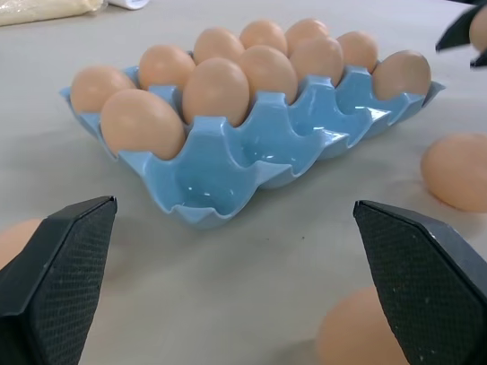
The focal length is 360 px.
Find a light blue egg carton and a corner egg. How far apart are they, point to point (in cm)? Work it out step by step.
Light blue egg carton: at (203, 186), depth ≈ 17.7 cm
Corner egg: at (138, 123), depth ≈ 17.0 cm
Difference in the image plane ≈ 4.3 cm
Depth difference = 17.7 - 17.0 = 0.7 cm
Distance = sqrt(difference in the image plane^2 + depth difference^2) = sqrt(4.3^2 + 0.7^2) = 4.4 cm
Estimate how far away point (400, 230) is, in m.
0.08
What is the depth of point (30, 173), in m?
0.20
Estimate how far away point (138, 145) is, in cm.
17.0
